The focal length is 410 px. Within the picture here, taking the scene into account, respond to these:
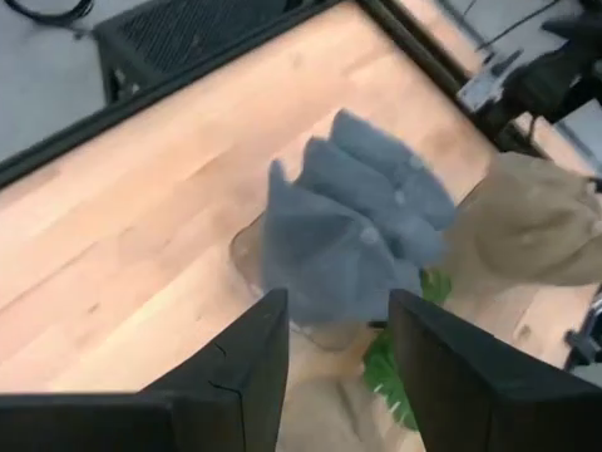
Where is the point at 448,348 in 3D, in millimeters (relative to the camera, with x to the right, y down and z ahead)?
(26, 21, 71)

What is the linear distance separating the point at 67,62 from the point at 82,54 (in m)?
0.063

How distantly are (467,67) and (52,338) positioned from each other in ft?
2.798

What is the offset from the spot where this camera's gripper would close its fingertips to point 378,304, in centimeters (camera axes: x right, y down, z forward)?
(6.6, 5.6, 28.5)

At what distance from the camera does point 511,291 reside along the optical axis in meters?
0.666

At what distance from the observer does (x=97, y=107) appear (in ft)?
4.688

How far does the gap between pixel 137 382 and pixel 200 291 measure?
121mm

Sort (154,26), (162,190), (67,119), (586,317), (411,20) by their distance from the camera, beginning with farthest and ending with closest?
(67,119)
(154,26)
(411,20)
(586,317)
(162,190)

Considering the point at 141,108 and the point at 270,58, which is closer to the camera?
the point at 141,108

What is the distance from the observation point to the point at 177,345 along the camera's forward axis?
46.8 centimetres

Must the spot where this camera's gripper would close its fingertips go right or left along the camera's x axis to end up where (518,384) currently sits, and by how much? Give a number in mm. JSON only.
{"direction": "right", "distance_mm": 22}

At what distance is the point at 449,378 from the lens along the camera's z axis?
0.233ft

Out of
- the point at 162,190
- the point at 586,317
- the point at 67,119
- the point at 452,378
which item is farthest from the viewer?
the point at 67,119

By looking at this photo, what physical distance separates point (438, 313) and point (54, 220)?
496mm

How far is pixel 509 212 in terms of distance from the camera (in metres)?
0.495

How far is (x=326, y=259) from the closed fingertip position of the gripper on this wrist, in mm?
289

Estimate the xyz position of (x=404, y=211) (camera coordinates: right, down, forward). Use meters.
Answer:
(0.104, -0.014, 0.409)

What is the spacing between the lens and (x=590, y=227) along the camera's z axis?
47.4 cm

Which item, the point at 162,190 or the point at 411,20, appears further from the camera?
the point at 411,20

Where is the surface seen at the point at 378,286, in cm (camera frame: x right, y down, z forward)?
(7.4, 5.9, 39.2)

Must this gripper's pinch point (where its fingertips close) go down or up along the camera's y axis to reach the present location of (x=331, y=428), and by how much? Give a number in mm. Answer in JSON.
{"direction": "down", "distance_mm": 213}

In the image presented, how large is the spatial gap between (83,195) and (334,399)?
1.280ft

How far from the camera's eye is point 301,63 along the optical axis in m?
0.687

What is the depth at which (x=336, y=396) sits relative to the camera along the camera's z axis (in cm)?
48.7

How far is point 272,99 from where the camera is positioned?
0.640 m

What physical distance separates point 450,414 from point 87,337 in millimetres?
460
